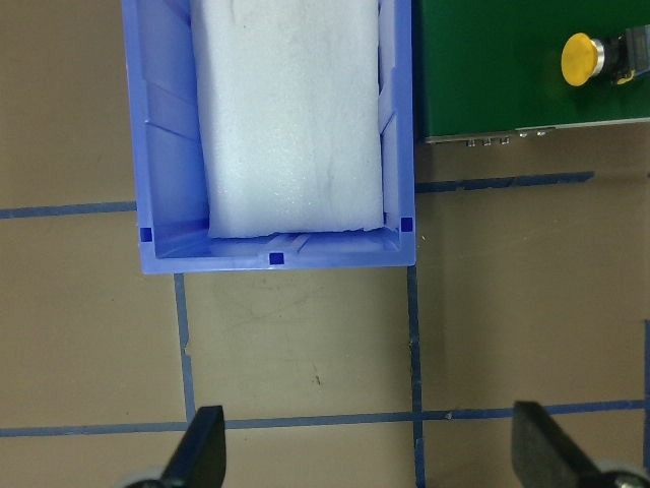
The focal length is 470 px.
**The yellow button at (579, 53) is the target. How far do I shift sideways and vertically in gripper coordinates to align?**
right: 18.6 centimeters / up: 18.6 centimeters

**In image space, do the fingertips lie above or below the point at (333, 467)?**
above

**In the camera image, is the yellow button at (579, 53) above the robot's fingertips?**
yes

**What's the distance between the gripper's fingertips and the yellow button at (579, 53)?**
34.8 centimeters

